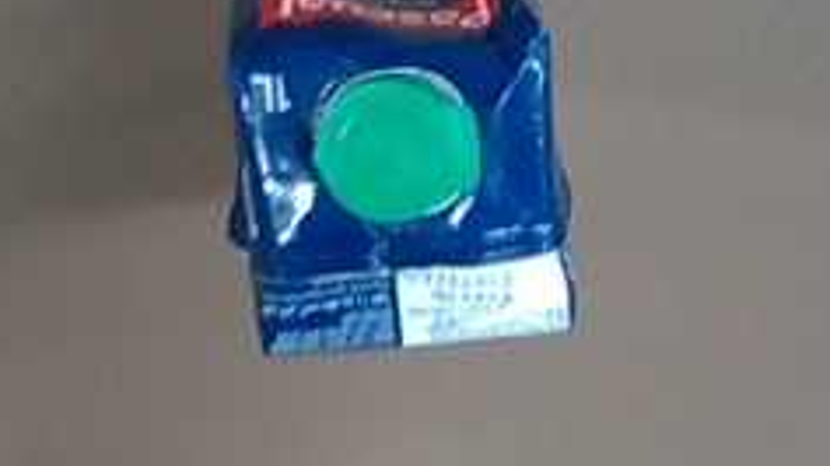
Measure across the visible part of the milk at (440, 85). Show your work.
Actual size ≈ 6.9 cm
Opposite edges: (235, 108), (552, 73)
Size in pixels = sqrt((552 - 235)^2 + (108 - 73)^2) = 319 px
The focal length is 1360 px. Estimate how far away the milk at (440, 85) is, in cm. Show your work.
Depth = focal length * actual size / size in pixels = 1360 * 6.9 / 319 = 29.4 cm
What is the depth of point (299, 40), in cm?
29.9
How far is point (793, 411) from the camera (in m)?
0.55
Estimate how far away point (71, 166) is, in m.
0.51
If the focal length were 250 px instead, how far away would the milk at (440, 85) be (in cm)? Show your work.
Depth = focal length * actual size / size in pixels = 250 * 6.9 / 319 = 5.4 cm
